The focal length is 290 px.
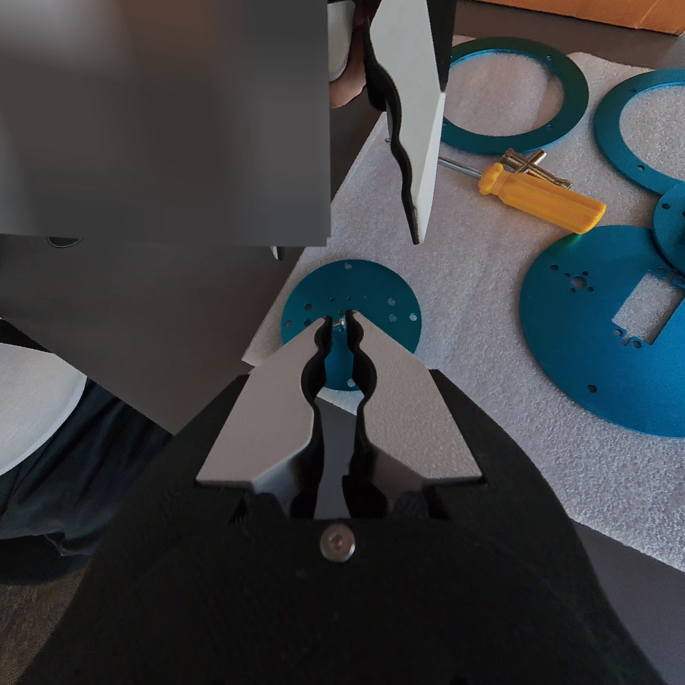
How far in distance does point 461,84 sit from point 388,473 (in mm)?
286

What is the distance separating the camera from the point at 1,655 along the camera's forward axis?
0.731 meters

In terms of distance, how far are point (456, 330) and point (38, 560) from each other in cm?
60.5

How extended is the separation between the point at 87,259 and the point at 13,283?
5.5 cm

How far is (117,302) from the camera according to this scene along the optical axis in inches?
7.54

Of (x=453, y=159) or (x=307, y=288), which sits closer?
(x=307, y=288)

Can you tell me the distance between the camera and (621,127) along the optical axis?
0.642 ft

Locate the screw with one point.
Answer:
(339,324)

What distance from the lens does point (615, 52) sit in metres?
0.222

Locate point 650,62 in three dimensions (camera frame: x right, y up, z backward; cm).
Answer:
(23.1, 21.0, -21.6)

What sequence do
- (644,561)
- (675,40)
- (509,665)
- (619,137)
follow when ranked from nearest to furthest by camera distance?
(509,665), (644,561), (619,137), (675,40)

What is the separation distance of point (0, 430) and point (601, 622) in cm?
36.8

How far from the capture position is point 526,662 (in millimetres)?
38

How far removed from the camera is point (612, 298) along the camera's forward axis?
0.160m

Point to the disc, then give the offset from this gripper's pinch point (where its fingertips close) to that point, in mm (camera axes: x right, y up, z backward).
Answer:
(367, 289), offset (16, 18, -16)

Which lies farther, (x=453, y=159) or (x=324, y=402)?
(x=453, y=159)

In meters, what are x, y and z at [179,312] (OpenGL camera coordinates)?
(-0.105, 0.019, -0.185)

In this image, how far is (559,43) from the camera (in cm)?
23.0

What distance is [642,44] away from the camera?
222 mm
